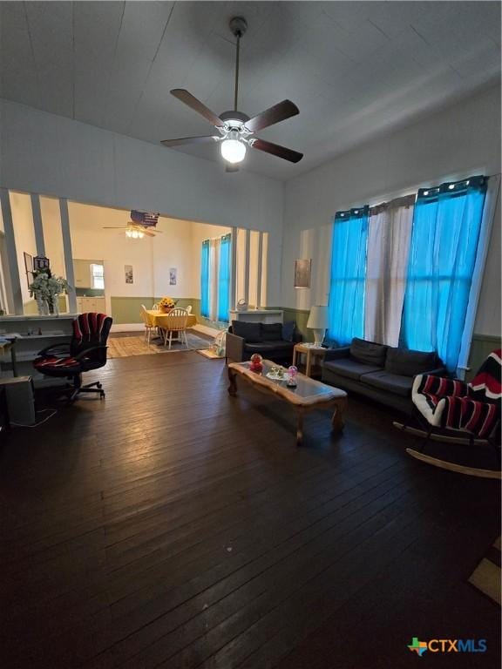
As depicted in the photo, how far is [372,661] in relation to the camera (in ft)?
3.60

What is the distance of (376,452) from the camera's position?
8.25 feet

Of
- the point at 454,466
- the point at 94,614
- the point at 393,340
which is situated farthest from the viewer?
the point at 393,340

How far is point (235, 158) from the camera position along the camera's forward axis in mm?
2496

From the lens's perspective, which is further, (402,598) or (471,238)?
(471,238)

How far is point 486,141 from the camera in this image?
3.02 m

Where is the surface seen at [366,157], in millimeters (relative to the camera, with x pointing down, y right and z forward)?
(-2687, 1750, 4211)

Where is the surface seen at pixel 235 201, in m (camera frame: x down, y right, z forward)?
(-2.61, -0.30, 5.45)

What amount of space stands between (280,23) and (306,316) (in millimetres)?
4015

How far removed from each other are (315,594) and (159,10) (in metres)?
4.09

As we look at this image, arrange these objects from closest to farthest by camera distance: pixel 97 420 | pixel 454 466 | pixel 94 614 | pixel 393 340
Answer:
pixel 94 614
pixel 454 466
pixel 97 420
pixel 393 340

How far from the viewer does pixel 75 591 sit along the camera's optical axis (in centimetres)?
131

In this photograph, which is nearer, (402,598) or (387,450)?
(402,598)

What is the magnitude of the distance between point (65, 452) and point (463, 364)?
4.25 metres

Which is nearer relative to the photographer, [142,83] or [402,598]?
[402,598]

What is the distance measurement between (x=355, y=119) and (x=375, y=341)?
9.82ft

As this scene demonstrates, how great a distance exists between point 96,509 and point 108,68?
4084 millimetres

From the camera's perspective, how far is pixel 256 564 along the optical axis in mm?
1470

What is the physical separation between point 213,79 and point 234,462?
12.7 feet

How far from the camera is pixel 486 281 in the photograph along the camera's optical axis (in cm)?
309

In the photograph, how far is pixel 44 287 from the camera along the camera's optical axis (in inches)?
150

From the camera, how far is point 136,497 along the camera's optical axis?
1.90 m

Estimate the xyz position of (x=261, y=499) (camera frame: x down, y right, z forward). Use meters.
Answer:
(1.14, 0.07, 1.91)
